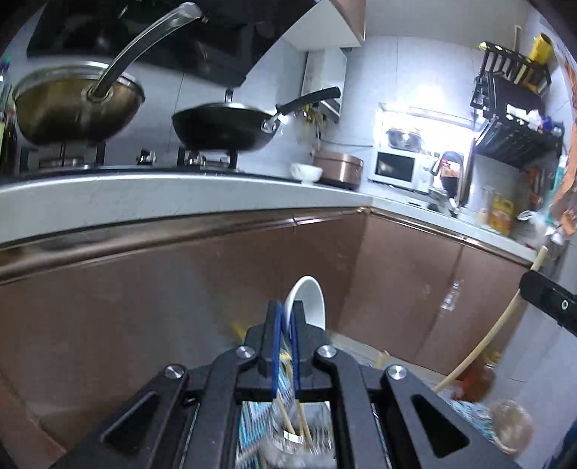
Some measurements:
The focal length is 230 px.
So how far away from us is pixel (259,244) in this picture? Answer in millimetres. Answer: Approximately 391mm.
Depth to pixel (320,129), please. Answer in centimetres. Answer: It's about 153.3cm away.
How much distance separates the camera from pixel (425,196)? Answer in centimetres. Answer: Estimated at 125.0cm.
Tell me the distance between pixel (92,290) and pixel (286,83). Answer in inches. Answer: Estimated: 53.1in.
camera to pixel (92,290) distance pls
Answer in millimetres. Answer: Maybe 166mm.
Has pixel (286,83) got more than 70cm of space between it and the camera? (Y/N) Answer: Y
